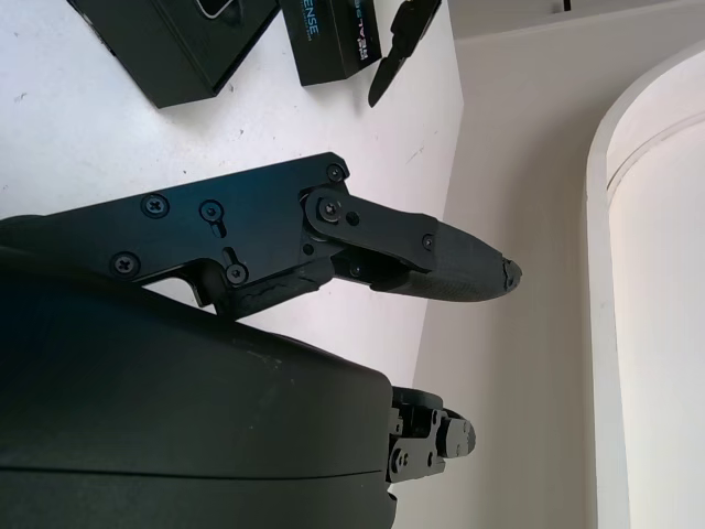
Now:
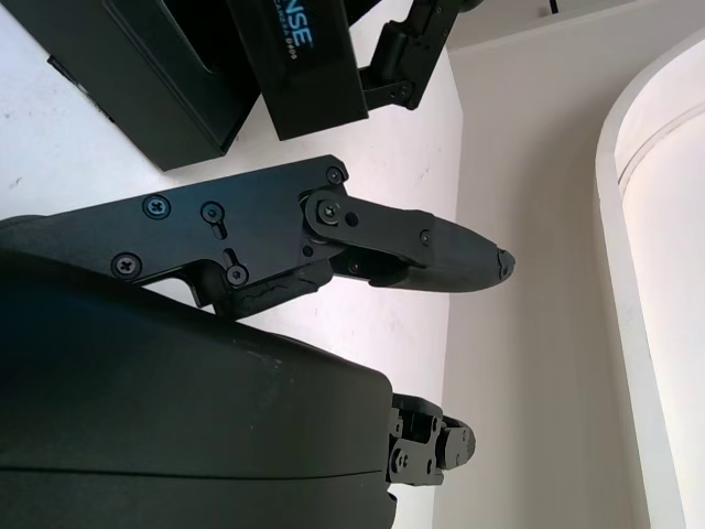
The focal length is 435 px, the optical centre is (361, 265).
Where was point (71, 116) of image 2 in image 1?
[74, 43]
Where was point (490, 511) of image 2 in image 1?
[451, 485]
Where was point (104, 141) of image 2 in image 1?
[104, 72]
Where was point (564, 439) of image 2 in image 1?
[528, 423]
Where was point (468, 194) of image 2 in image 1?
[462, 182]
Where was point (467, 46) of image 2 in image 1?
[474, 37]
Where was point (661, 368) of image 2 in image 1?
[627, 364]
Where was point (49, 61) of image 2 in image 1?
out of view
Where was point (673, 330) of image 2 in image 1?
[643, 329]
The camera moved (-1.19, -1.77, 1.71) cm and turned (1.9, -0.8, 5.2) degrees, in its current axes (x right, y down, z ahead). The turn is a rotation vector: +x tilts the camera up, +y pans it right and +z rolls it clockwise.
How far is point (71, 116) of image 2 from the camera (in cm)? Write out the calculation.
In image 1: (74, 43)
Lens distortion: small
Without the rotation = (74, 43) rotated by (-1.9, 0.8, -5.2) degrees = (69, 89)
Disparity in y = 89 - 116 = -27 px
Pixels from centre = 89 - 265 = -176 px
Depth = (focal length · move down - pixels from centre · move ahead) / disparity = (435 · (-1.77) - (-176) · 1.71) / (-27) = (-769.95 - (-300.96)) / (-27) = -468.99 / (-27) = 17.4 cm
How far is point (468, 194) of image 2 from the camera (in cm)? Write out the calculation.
In image 1: (462, 182)
Lens distortion: small
Without the rotation = (462, 182) rotated by (-1.9, 0.8, -5.2) degrees = (461, 188)
Disparity in x = 461 - 468 = -7 px, too small to triangulate
Depth by eye ≈ 97.2 cm
